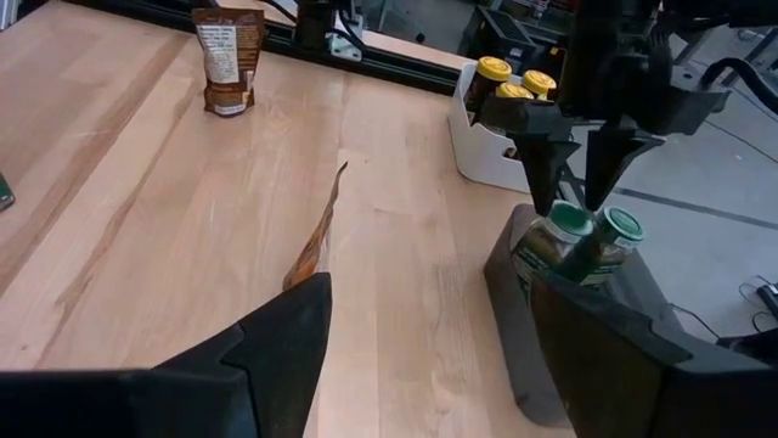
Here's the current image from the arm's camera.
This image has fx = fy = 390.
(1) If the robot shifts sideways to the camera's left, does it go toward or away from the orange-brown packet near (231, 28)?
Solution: toward
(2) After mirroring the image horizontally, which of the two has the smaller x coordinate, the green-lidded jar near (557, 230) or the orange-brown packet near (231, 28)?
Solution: the green-lidded jar
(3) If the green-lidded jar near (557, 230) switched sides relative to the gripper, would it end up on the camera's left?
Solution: yes
